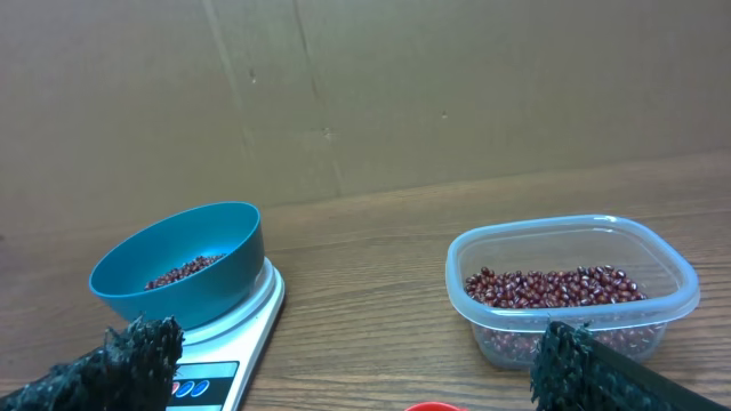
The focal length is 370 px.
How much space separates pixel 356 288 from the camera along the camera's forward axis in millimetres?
417

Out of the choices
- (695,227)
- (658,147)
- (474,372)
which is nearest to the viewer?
(474,372)

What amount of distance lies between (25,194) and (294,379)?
798mm

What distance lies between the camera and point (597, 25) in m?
0.492

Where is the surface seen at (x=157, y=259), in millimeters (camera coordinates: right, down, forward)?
(-238, 65, 428)

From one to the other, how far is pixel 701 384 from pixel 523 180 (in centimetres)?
35.8

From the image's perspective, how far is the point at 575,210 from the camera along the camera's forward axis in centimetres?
46.7

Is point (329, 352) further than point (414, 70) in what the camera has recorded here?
No

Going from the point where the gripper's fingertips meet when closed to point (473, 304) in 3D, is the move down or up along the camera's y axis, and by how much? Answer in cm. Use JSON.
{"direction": "down", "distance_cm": 3.6}

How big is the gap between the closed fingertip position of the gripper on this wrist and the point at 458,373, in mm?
235

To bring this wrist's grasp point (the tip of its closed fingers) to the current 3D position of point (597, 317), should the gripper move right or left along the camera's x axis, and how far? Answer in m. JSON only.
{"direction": "right", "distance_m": 0.146}

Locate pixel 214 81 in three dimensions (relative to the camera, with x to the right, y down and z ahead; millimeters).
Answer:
(-242, -201, 604)

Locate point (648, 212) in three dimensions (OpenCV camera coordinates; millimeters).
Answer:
(335, 10, 430)

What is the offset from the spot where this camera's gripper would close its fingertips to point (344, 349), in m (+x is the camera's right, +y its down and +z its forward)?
(-0.016, 0.099, 0.245)

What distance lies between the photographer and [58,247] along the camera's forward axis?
28.61 inches

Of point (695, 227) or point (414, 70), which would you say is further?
point (414, 70)

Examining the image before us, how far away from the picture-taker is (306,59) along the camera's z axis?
56.8cm

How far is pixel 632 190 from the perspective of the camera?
48.1 centimetres

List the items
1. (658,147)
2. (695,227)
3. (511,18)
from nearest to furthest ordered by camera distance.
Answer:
(695,227) < (511,18) < (658,147)

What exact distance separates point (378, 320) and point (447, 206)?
0.240m

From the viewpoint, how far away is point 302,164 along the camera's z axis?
2.118 feet

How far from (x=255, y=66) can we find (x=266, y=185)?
0.668 feet

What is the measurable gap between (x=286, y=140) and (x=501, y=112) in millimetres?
350

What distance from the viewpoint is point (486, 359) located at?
30.0 centimetres

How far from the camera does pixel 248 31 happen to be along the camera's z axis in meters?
0.562

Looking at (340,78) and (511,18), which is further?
(340,78)

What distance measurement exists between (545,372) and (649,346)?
0.220 meters
